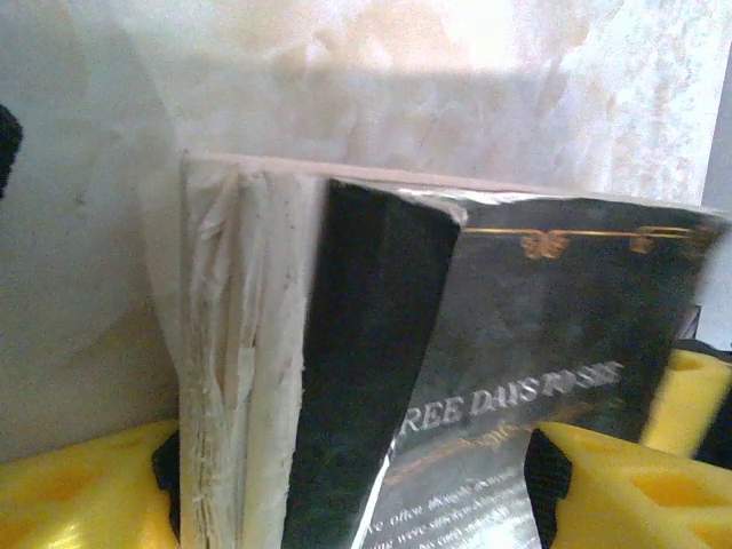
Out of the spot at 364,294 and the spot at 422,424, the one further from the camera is the spot at 422,424.
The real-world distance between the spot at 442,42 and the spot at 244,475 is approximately 11.6 cm.
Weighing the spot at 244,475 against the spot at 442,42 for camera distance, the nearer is the spot at 244,475.
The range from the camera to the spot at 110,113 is 7.2 cm.
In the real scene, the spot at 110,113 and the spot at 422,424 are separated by 7.9 cm, point to point.
